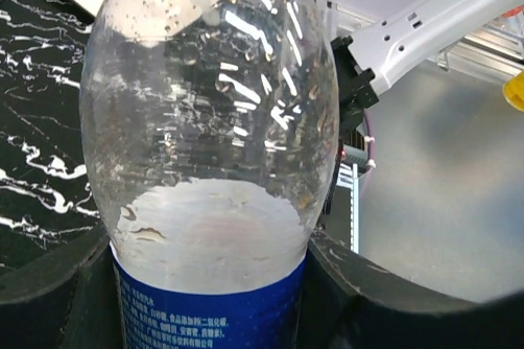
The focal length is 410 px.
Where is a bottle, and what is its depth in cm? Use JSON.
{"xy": [209, 85], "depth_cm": 7.3}
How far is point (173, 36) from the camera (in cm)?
7.3
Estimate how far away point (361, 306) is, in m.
0.072
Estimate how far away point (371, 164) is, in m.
0.566
